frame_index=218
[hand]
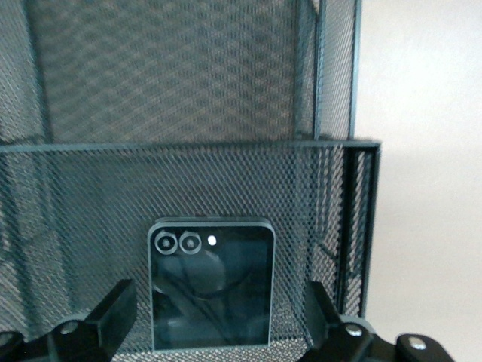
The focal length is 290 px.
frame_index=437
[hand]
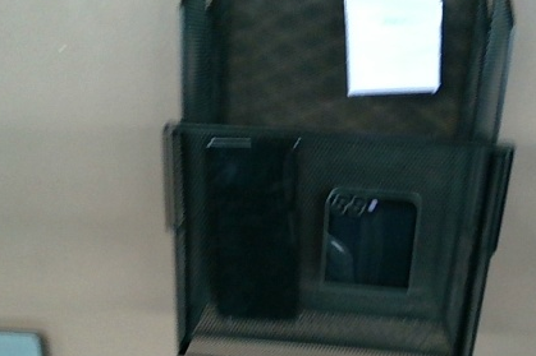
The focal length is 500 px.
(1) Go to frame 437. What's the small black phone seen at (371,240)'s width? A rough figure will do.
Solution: 7 centimeters wide.
